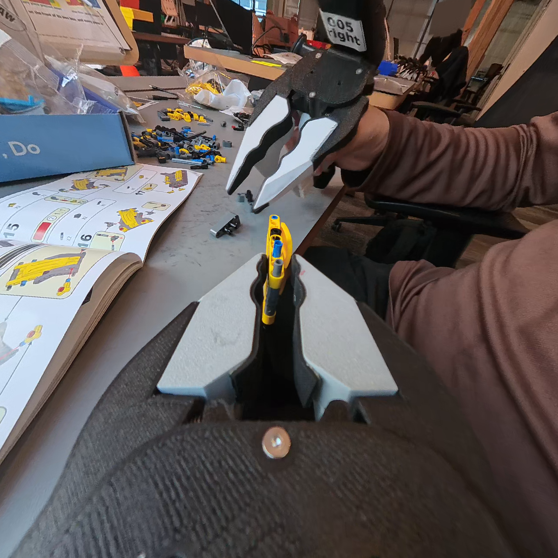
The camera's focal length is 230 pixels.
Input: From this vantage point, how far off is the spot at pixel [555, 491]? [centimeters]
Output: 12.9 centimeters or so.
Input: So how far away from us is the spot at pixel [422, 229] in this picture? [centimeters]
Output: 82.0 centimeters.
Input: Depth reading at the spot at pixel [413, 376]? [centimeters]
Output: That's 6.7 centimeters.
